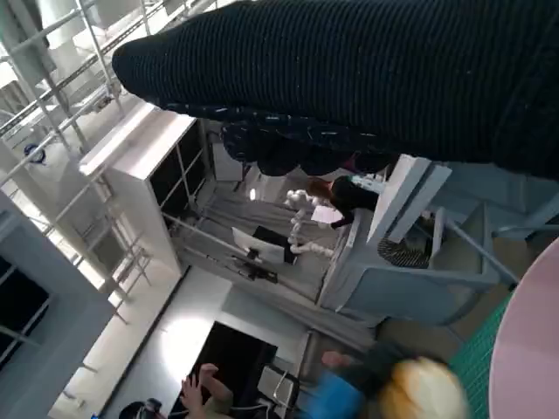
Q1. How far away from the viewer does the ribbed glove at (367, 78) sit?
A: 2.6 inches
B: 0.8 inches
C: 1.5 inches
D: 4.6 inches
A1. A: 2.6 inches

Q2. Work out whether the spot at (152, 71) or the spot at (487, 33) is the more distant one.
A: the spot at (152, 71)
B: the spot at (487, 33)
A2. A: the spot at (152, 71)

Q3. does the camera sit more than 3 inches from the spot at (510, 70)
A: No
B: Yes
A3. A: No

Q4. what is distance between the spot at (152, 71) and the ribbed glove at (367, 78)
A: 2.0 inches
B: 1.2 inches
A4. A: 2.0 inches

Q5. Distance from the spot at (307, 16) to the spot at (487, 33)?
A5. 1.3 inches.

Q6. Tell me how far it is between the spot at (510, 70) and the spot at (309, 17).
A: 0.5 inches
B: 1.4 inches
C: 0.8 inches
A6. B: 1.4 inches

